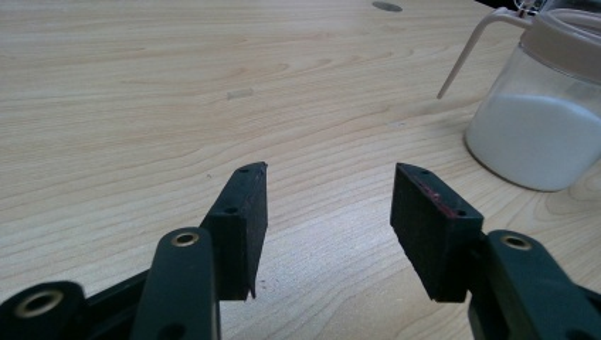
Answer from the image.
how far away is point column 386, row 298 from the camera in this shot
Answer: Its depth is about 13.8 cm.
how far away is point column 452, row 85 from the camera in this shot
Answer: Its depth is about 30.8 cm.
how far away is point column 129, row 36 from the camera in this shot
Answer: Its depth is about 28.9 cm.
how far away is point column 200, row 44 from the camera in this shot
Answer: Its depth is about 29.8 cm.
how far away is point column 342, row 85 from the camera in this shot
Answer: Its depth is about 27.6 cm.
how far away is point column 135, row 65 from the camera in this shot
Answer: Its depth is about 25.2 cm.
